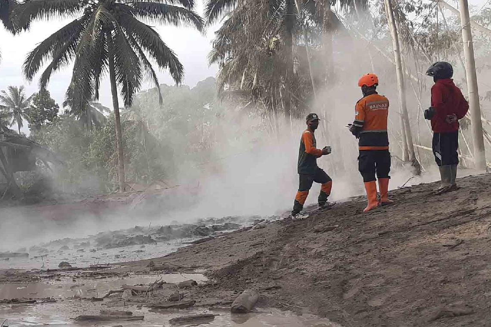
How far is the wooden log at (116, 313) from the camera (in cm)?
446.5
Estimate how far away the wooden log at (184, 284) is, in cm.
574.2
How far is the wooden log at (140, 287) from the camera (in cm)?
558.6
